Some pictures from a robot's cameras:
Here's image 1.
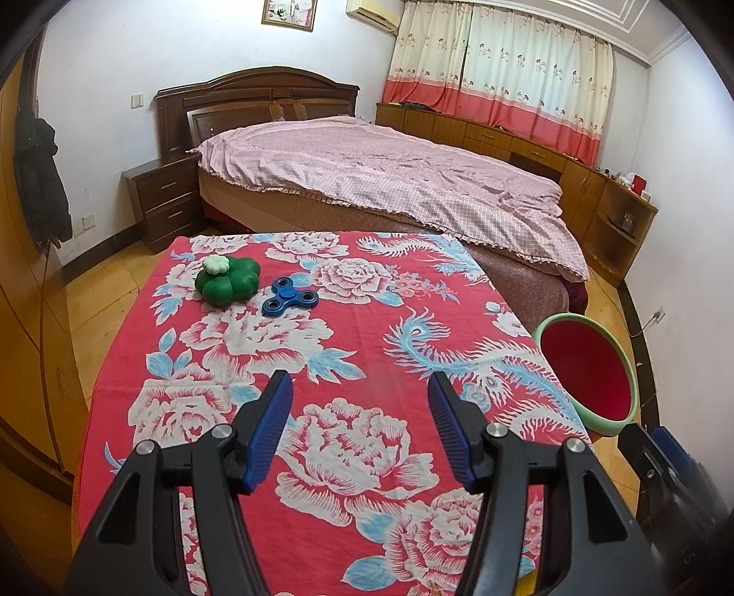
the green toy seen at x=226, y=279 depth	0.33 metres
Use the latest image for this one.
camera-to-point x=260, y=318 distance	0.33 metres
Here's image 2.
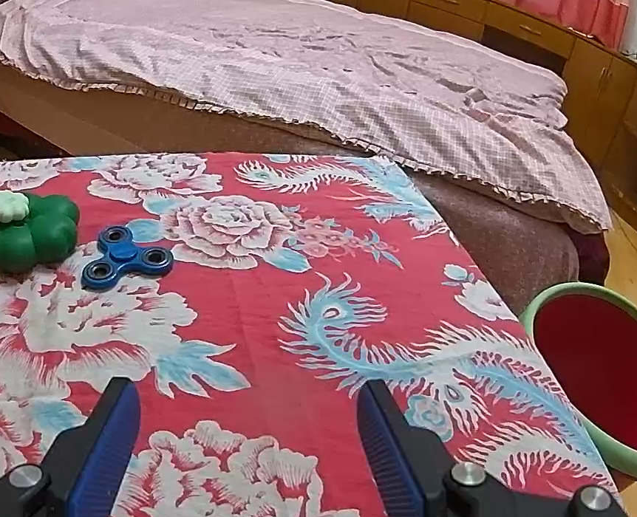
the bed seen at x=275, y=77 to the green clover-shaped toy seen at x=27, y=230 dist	0.75 metres
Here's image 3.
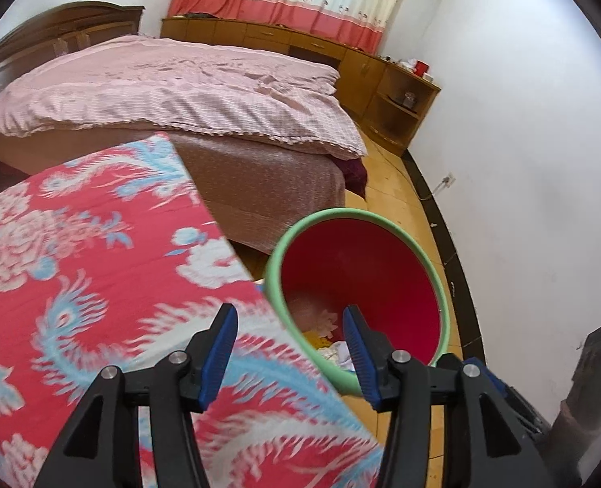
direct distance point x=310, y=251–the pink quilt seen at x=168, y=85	0.72 metres
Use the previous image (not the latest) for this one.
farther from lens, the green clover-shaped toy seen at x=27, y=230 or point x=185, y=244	point x=185, y=244
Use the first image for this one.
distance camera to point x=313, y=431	0.23 metres
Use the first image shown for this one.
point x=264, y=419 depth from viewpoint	0.08 metres
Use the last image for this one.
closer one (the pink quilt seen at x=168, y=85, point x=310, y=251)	point x=310, y=251
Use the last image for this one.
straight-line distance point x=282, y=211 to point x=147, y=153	0.40 metres
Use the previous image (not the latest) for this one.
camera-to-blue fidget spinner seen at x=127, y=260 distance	0.33 metres
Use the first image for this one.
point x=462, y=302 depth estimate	0.39 metres
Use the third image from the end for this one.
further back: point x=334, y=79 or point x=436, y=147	point x=334, y=79
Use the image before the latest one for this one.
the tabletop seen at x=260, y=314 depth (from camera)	0.32 metres
